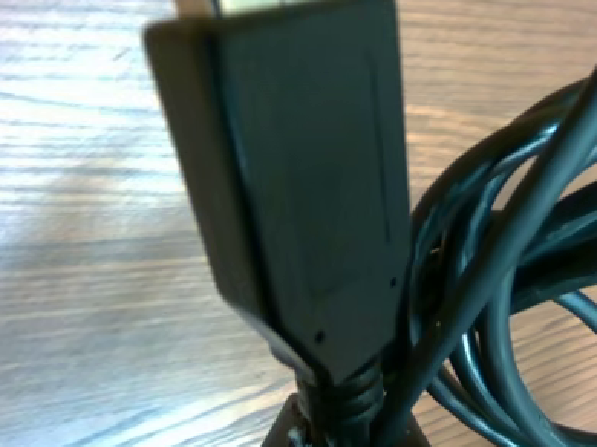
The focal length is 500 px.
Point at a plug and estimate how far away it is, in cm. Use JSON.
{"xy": [274, 65], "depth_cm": 5.3}
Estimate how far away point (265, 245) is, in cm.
5.9
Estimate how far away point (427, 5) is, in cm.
32.2
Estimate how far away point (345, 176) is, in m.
0.064
